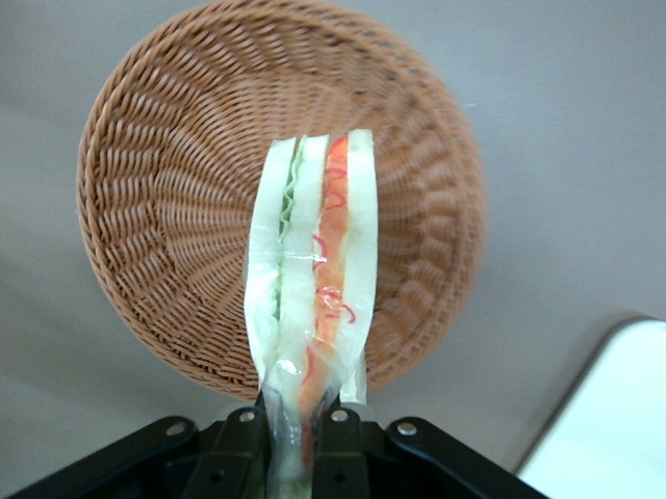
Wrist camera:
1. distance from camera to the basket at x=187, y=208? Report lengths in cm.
Roughly 33.0 centimetres from the viewpoint.
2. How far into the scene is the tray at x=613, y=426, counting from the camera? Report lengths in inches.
Approximately 14.0 inches.
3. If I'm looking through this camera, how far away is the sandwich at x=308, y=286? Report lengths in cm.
13.9 centimetres, roughly.
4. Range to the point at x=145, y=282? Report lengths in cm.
Approximately 33.0 centimetres.
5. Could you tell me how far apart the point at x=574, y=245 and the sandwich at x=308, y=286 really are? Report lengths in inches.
Estimated: 10.5 inches.
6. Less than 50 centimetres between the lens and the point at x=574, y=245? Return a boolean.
true
